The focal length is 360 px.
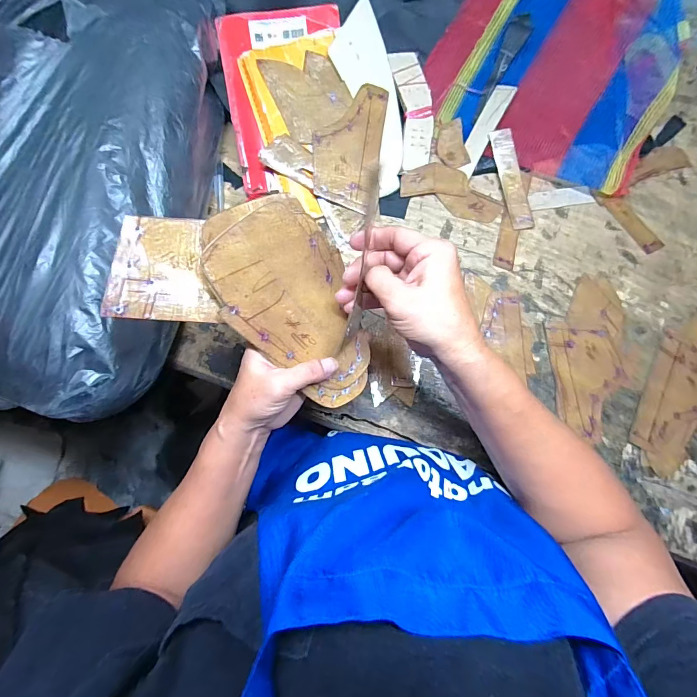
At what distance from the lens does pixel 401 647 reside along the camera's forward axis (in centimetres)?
18.1

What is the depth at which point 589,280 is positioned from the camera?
42.8 cm

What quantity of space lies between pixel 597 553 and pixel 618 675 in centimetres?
10.6

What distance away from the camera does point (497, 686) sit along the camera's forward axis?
0.17m

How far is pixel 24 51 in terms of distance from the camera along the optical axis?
0.34 metres

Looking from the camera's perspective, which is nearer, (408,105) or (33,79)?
(33,79)

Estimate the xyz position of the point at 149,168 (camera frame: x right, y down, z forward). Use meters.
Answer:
(-0.207, -0.188, 0.375)

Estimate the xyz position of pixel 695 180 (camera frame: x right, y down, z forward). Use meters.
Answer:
(0.425, -0.206, 0.441)

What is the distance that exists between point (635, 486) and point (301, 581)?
0.40 metres

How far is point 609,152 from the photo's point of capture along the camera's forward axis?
1.449 ft

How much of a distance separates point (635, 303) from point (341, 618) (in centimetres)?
46.1

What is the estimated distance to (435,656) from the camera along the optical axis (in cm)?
17.9

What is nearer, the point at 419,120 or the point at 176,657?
the point at 176,657

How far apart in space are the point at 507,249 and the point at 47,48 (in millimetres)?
522

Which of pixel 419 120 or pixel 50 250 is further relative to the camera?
pixel 419 120

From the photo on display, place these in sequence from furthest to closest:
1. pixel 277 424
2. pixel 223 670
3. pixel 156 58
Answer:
pixel 156 58
pixel 277 424
pixel 223 670

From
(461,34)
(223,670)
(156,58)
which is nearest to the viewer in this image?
(223,670)

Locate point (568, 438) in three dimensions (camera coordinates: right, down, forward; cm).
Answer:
(16.4, 6.7, 26.8)

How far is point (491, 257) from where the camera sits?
441 millimetres

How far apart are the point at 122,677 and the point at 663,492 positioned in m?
0.50

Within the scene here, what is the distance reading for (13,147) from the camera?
342 mm

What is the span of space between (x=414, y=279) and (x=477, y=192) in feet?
0.88

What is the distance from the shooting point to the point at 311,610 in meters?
0.17
